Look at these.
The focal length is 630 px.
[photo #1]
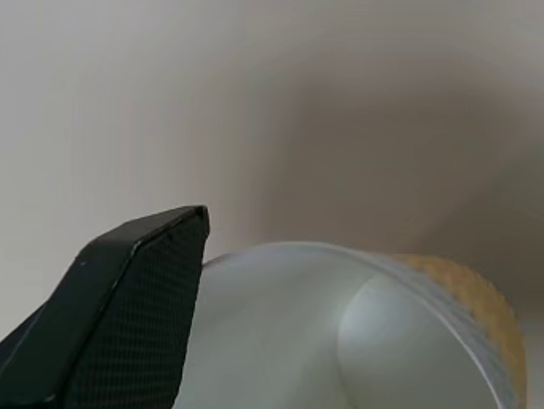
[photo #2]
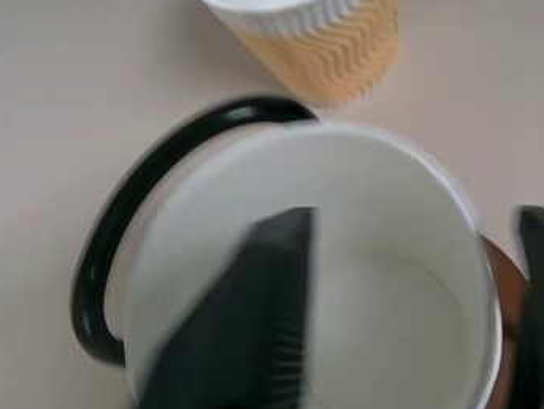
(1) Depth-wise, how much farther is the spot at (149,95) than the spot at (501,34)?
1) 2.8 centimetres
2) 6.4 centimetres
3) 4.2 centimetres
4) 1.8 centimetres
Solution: 3
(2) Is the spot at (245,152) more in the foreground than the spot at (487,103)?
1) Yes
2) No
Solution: 1
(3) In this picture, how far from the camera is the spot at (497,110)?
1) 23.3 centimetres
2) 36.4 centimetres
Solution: 1
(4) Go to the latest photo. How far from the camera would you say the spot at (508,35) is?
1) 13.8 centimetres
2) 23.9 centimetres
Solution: 2
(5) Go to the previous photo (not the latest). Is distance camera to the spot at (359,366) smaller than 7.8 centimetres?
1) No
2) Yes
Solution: 1
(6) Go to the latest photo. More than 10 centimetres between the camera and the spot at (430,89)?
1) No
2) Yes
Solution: 2
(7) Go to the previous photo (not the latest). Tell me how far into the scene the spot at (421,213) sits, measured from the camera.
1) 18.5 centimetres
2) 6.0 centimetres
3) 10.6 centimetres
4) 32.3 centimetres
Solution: 1
